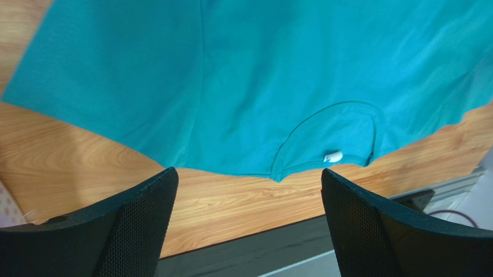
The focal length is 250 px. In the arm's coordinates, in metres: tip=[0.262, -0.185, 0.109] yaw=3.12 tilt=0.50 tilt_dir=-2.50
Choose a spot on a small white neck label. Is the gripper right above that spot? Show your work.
Small white neck label: pixel (332, 156)
Spot straight below the gripper: (204, 104)
Offset right in the image: about 0.171 m
Offset up in the image: about -0.108 m
Image right, in the arm's axes = (cos(yaw), sin(yaw)) = (cos(3.12), sin(3.12)) = (-1.000, 0.022)
Image up, in the arm's axes = (-sin(yaw), cos(yaw)) = (-0.022, -1.000)
Move = offset right * image right + offset up * image up = 0.171 * (-1.000, 0.022) + (-0.108) * (-0.022, -1.000) = (-0.169, 0.112) m
New position = tip + move = (0.262, -0.185) + (-0.169, 0.112) = (0.093, -0.073) m
Length of the move = sqrt((-0.169)^2 + 0.112^2) = 0.203 m
Lined up (within 0.02 m)? 0.203 >= 0.02, so no
